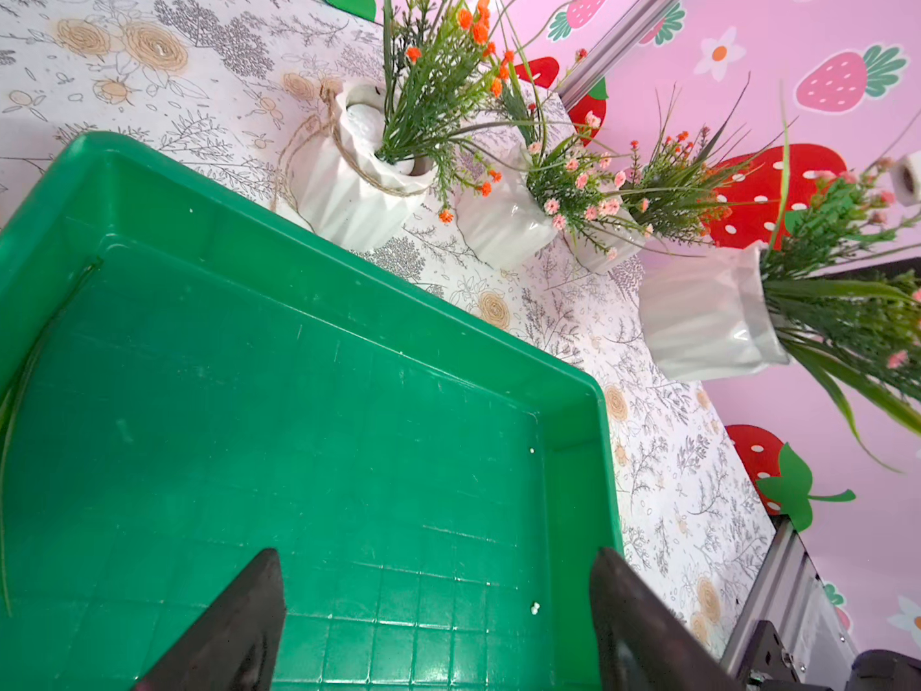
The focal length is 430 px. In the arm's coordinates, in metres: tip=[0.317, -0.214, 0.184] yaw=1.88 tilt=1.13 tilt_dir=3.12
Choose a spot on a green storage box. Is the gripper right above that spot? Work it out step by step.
Green storage box: at (265, 397)
Where the gripper would land: (247, 589)
Gap right in the picture ~ -0.011 m (as if seen from straight overhead; perspective puts the point's pixel right of the landing spot)
Gap up in the picture ~ 0.091 m
Picture right, in the arm's axes = (cos(yaw), sin(yaw)) = (cos(1.88), sin(1.88)) = (-0.304, 0.953)
Picture up, in the arm's axes = (-sin(yaw), cos(yaw)) = (-0.953, -0.304)
Move = gap right * picture right + gap up * picture up = -0.011 * (-0.304, 0.953) + 0.091 * (-0.953, -0.304) = (-0.083, -0.038) m
Goal = tip + move = (0.317, -0.214) + (-0.083, -0.038) = (0.234, -0.252) m
Distance to move = sqrt((-0.083)**2 + (-0.038)**2) = 0.091 m
Lined up (within 0.02 m)? 0.091 >= 0.02, so no
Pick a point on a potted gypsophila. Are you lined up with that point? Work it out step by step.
Potted gypsophila: at (364, 168)
Where the gripper would land: (247, 589)
Gap right in the picture ~ 0.006 m
Gap up in the picture ~ 0.219 m
Picture right, in the arm's axes = (cos(yaw), sin(yaw)) = (cos(1.88), sin(1.88)) = (-0.304, 0.953)
Picture up, in the arm's axes = (-sin(yaw), cos(yaw)) = (-0.953, -0.304)
Move = gap right * picture right + gap up * picture up = 0.006 * (-0.304, 0.953) + 0.219 * (-0.953, -0.304) = (-0.211, -0.061) m
Goal = tip + move = (0.317, -0.214) + (-0.211, -0.061) = (0.106, -0.275) m
Distance to move = sqrt((-0.211)**2 + (-0.061)**2) = 0.220 m
Lined up (within 0.02 m)? 0.220 >= 0.02, so no
